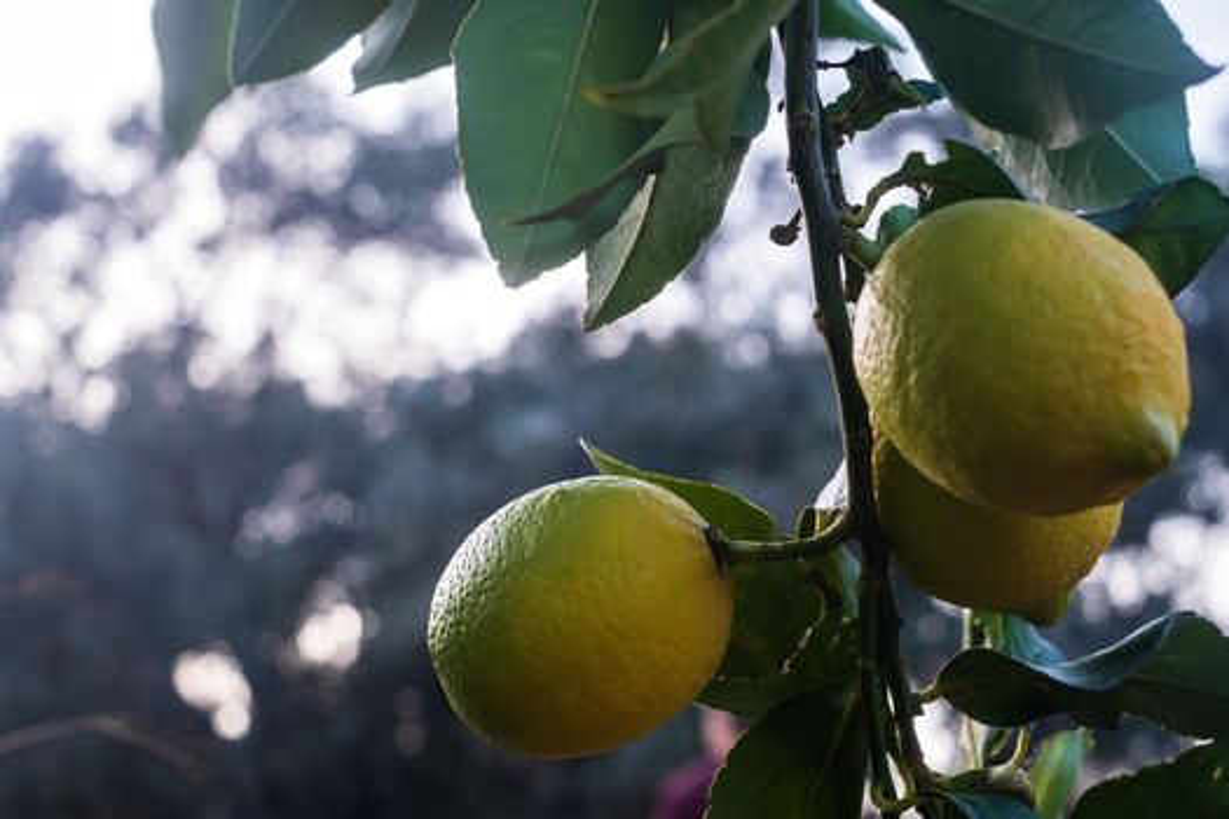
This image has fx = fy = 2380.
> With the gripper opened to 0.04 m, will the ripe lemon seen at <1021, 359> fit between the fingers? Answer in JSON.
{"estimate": false}
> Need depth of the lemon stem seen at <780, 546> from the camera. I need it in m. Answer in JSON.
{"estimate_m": 0.57}
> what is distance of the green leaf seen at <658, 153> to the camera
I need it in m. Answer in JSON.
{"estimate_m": 0.54}
